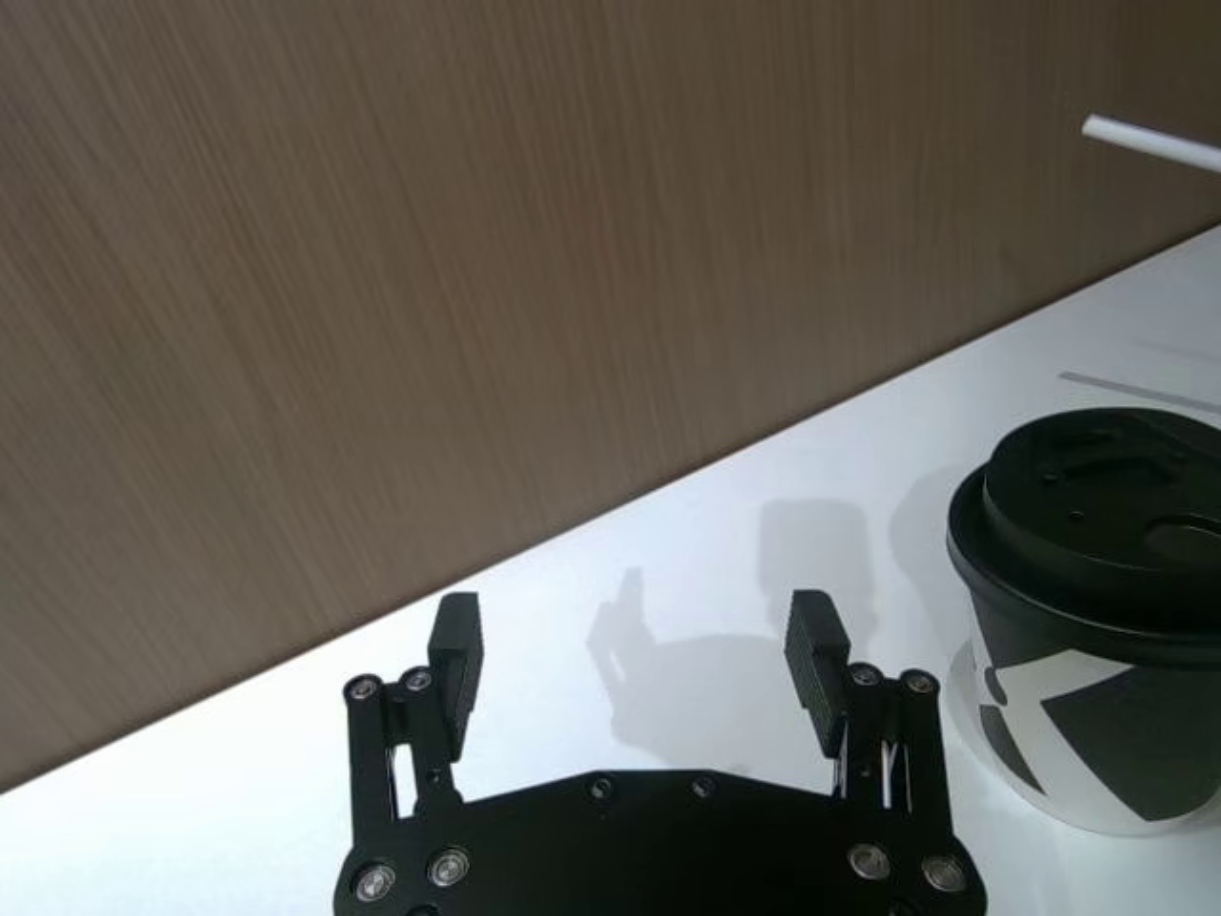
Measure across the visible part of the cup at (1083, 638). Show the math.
True size: about 12.5 cm
Edges: (1083, 411), (1083, 827)
Size in the image = 827 - 411 = 416 px
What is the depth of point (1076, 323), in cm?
50.1
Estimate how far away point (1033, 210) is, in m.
0.502
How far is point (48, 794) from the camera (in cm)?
33.0
